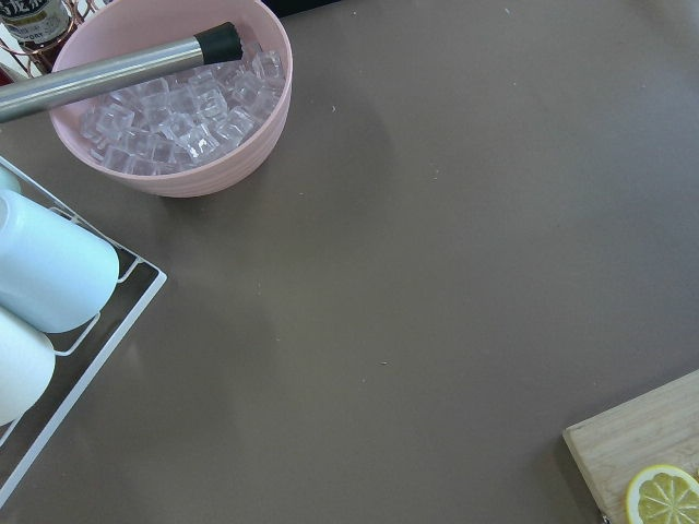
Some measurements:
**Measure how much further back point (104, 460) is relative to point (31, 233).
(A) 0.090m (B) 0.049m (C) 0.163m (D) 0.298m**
A

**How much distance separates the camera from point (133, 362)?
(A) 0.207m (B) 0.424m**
B

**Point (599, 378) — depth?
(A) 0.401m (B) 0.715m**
A

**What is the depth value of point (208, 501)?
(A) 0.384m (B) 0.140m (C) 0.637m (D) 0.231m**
A

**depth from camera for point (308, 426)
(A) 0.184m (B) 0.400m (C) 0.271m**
B

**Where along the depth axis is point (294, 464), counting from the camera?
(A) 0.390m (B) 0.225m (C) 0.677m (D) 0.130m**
A

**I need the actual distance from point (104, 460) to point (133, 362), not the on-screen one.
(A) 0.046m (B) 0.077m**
B

